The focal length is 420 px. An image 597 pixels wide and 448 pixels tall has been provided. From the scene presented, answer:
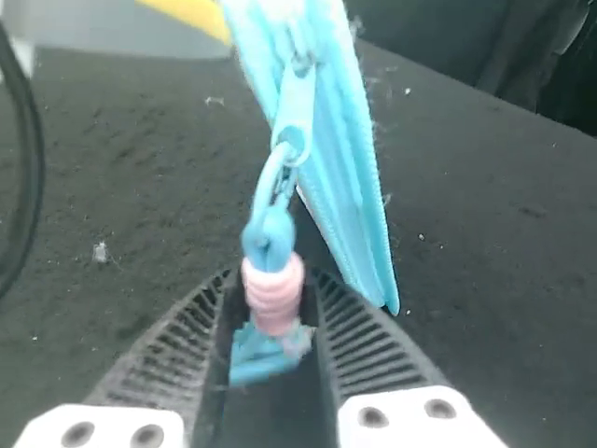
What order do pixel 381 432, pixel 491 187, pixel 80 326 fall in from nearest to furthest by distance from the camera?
pixel 381 432, pixel 80 326, pixel 491 187

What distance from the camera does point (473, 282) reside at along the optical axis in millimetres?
280

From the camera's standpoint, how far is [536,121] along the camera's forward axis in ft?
1.32

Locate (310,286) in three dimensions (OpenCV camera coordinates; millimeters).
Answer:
(1, 18, 124)

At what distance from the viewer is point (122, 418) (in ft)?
0.25

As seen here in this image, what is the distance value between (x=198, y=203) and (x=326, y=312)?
0.21 metres

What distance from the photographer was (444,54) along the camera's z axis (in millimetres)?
741

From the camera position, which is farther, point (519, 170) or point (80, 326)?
point (519, 170)

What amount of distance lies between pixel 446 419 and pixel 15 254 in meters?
0.28

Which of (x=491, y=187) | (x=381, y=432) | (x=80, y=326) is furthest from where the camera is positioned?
(x=491, y=187)

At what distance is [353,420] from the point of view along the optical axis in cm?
7.8

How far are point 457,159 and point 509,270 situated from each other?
0.381 feet

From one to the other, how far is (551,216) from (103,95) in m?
0.39

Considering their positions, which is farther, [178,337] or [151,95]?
[151,95]

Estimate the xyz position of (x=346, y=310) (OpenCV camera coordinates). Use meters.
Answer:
(0.010, 0.022, 0.110)

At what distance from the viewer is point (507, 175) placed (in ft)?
1.17

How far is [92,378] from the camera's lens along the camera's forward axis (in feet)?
0.73

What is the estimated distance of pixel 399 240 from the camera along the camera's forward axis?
0.975 feet

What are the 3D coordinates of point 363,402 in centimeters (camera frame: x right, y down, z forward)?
(1.1, 3.5, 8.2)

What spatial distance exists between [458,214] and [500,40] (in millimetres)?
511

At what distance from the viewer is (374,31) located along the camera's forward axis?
776 mm

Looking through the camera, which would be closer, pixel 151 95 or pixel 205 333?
pixel 205 333

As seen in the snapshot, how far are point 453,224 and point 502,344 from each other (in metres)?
0.10
